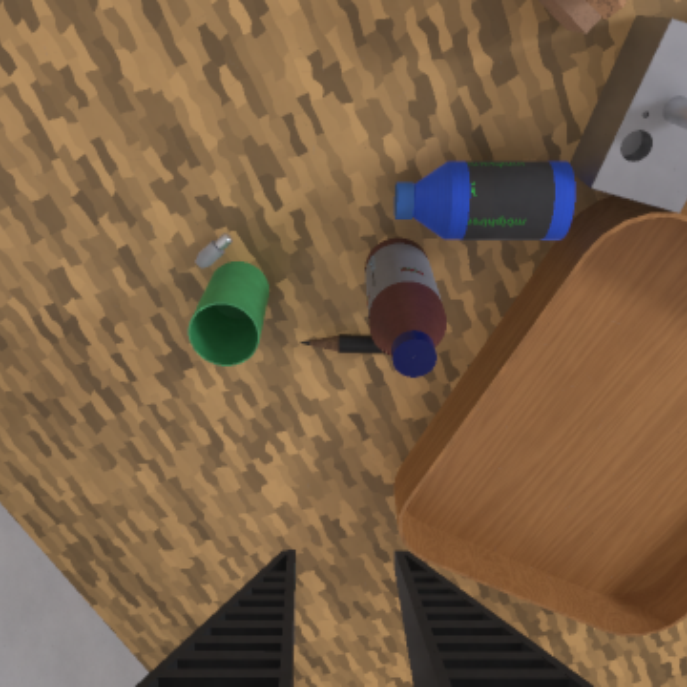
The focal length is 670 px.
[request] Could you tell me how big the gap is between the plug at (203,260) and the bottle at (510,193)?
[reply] ~143 millimeters
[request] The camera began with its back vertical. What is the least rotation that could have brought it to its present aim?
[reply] ~62°
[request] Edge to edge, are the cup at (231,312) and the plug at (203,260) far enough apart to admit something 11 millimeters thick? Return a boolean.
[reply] false
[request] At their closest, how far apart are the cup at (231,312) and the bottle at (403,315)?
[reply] ~88 millimeters
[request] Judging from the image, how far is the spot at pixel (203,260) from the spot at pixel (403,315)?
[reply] ~205 millimeters
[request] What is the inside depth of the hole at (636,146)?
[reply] ~19 millimeters
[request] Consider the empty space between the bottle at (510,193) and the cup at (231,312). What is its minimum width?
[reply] ~129 millimeters
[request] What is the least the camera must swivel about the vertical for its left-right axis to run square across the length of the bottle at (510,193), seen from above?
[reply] ~89°
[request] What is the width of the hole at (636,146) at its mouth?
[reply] ~22 millimeters
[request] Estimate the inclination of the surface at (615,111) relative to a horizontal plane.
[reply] ~89°
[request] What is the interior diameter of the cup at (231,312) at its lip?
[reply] ~55 millimeters
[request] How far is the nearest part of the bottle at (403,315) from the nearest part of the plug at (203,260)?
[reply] ~120 millimeters
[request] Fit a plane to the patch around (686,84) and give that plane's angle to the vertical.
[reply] ~89°
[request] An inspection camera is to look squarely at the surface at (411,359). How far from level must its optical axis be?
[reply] ~90°
